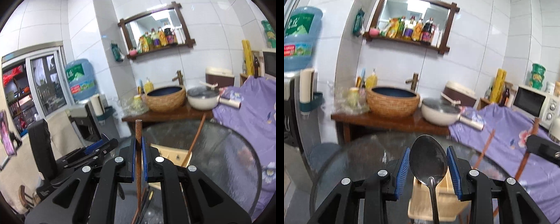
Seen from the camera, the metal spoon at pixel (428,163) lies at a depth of 11.7 centimeters.
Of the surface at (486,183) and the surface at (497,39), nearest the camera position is the surface at (486,183).
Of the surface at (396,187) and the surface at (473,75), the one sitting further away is the surface at (473,75).
